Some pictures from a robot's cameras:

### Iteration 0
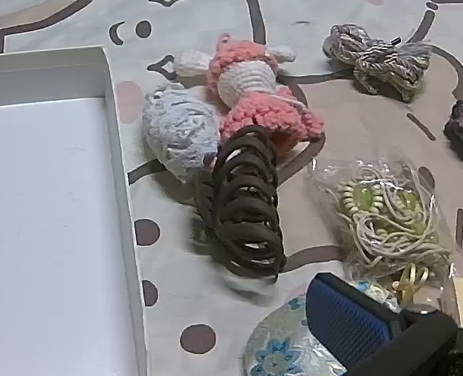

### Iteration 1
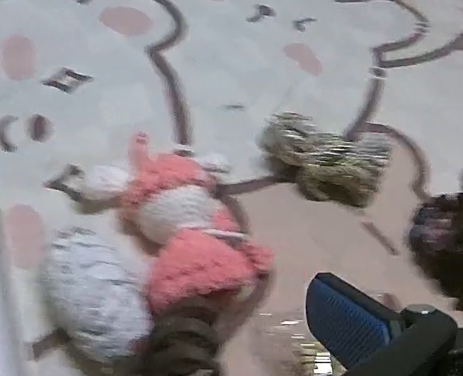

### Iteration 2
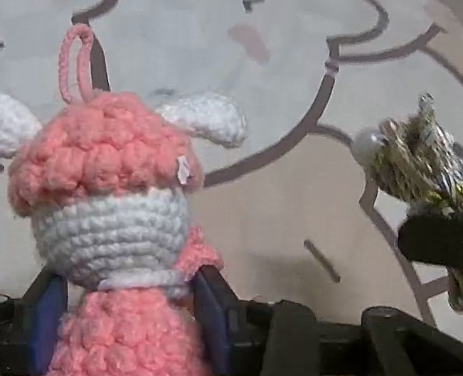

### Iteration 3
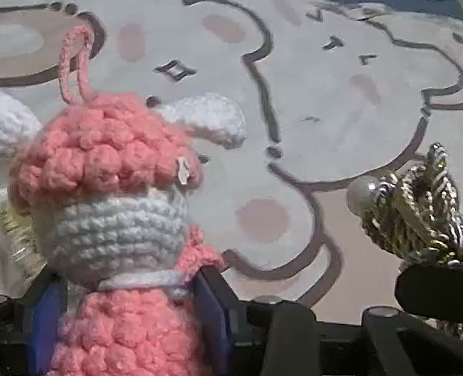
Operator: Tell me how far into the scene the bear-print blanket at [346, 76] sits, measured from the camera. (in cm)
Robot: 56.1 cm.
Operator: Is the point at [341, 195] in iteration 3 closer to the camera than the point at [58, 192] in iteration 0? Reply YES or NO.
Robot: NO.
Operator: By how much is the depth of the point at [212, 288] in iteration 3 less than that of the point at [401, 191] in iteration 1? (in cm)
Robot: 28.2 cm.
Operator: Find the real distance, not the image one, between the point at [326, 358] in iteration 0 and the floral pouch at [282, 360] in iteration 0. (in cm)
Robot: 2.4 cm.
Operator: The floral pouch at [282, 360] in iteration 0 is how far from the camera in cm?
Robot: 28.0 cm.
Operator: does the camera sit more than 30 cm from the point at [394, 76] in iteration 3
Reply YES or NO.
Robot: YES.
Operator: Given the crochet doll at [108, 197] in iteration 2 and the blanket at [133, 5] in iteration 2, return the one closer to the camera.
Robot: The crochet doll.
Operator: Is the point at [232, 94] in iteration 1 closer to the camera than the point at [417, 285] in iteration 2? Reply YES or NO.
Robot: NO.
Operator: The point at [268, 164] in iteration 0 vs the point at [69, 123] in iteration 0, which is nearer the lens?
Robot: The point at [268, 164] in iteration 0.
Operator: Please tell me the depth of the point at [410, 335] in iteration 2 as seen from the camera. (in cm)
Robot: 9.2 cm.
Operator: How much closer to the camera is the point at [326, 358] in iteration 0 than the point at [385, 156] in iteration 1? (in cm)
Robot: 10.6 cm.
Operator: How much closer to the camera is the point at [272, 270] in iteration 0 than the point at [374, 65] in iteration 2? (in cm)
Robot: 15.4 cm.
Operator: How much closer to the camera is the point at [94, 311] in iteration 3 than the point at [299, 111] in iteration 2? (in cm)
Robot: 28.3 cm.
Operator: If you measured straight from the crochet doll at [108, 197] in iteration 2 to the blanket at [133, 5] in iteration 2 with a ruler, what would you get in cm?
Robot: 30.8 cm.
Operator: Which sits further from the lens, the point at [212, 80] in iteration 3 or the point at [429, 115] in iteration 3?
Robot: The point at [429, 115] in iteration 3.
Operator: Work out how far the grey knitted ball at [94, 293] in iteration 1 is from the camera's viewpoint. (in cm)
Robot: 25.1 cm.
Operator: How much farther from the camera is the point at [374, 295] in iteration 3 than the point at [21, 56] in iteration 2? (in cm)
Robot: 6.3 cm.
